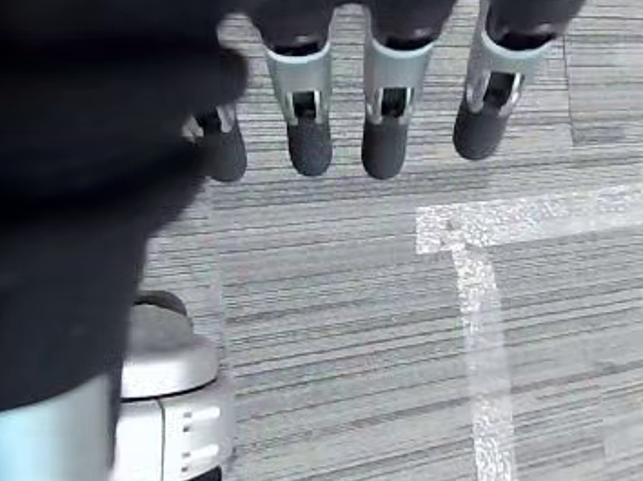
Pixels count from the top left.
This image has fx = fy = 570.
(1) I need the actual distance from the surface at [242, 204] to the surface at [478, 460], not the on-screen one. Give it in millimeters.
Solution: 406 millimeters.
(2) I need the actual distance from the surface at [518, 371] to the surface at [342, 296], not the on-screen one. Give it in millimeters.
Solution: 251 millimeters.
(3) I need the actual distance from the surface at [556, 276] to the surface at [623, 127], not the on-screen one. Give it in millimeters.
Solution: 217 millimeters.
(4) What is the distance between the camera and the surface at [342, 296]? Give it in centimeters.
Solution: 60.7 centimeters.
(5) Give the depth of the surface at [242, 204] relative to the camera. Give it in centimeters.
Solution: 57.6 centimeters.
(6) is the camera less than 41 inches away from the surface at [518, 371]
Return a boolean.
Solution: True
